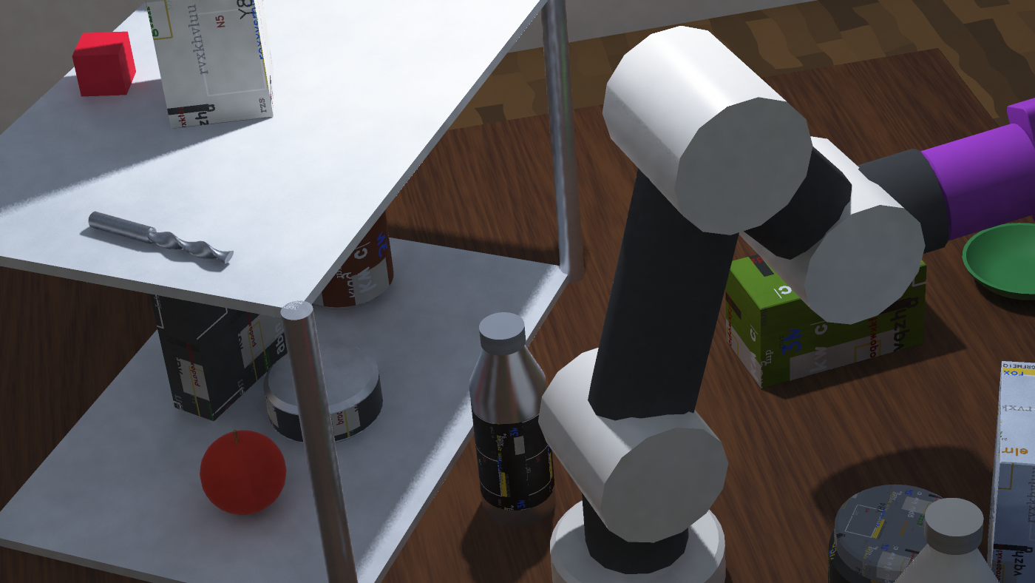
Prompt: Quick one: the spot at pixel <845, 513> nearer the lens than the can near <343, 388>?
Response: yes

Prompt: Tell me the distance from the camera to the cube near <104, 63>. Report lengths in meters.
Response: 1.41 m

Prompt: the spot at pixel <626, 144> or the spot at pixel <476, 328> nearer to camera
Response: the spot at pixel <626, 144>

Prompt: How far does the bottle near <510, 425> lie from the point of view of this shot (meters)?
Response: 1.38 m

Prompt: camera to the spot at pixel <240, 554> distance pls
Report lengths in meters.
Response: 1.41 m

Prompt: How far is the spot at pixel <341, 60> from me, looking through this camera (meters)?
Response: 1.45 m

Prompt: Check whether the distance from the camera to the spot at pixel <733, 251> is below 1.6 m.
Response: yes

